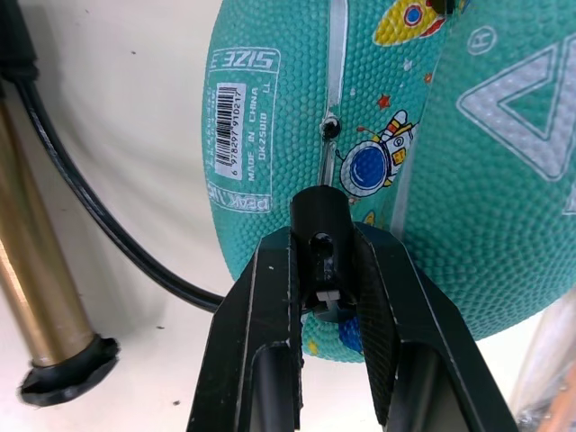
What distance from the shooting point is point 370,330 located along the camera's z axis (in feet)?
0.248

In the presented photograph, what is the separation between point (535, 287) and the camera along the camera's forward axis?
0.085 metres

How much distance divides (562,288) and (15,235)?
20.1 centimetres

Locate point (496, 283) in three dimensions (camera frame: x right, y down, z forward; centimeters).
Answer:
(5.0, 1.7, 8.4)

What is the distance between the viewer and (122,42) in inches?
6.48

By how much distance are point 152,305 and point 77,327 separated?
3.9cm

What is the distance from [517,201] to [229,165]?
0.079m

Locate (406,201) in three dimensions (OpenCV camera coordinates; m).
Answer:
(0.030, -0.003, 0.090)

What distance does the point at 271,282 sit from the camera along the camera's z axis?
0.071m

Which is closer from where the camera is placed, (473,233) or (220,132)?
(473,233)

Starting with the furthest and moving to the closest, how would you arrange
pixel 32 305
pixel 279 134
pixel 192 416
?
pixel 32 305, pixel 279 134, pixel 192 416

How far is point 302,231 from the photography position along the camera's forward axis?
0.290 feet

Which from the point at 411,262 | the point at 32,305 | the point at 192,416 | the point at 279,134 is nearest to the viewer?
the point at 192,416

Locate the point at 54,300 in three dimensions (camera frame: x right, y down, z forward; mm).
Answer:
(-112, 43, 168)

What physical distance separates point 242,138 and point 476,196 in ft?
0.218

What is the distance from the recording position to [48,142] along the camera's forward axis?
0.151 metres

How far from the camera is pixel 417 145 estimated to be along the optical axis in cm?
8.9

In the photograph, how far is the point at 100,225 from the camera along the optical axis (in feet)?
0.505

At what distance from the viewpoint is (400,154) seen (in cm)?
11.3

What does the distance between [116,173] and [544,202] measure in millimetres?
176

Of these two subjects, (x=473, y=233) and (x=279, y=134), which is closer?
(x=473, y=233)

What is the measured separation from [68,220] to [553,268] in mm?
194

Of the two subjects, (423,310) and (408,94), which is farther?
(408,94)
